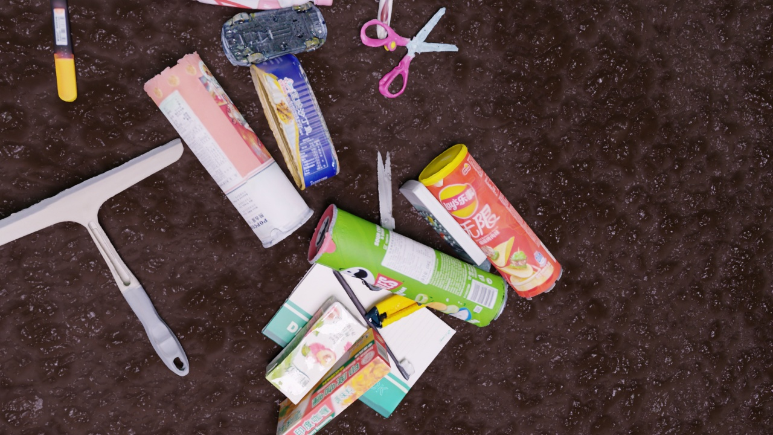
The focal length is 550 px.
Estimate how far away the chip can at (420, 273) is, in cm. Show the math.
Edge pixels: (314, 231), (502, 312)
True size across the view ≈ 24.3 cm
Size in pixels = √((502 - 314)² + (312 - 231)²) = 205 px
Distance from the camera = focal length · true size / size in pixels = 550 · 24.3 / 205 = 65.2 cm
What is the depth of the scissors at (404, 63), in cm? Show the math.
Edge pixels: (360, 38), (445, 9)
True size across the view ≈ 11.0 cm
Size in pixels = √((445 - 360)² + (38 - 9)²) = 90 px
Distance from the camera = focal length · true size / size in pixels = 550 · 11.0 / 90 = 67.2 cm
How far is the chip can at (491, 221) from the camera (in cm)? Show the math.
Edge pixels: (437, 156), (551, 289)
True size across the view ≈ 22.5 cm
Size in pixels = √((551 - 437)² + (289 - 156)²) = 175 px
Distance from the camera = focal length · true size / size in pixels = 550 · 22.5 / 175 = 70.7 cm
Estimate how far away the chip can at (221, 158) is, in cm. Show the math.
Edge pixels: (167, 67), (289, 235)
True size across the view ≈ 23.0 cm
Size in pixels = √((289 - 167)² + (235 - 67)²) = 208 px
Distance from the camera = focal length · true size / size in pixels = 550 · 23.0 / 208 = 60.8 cm
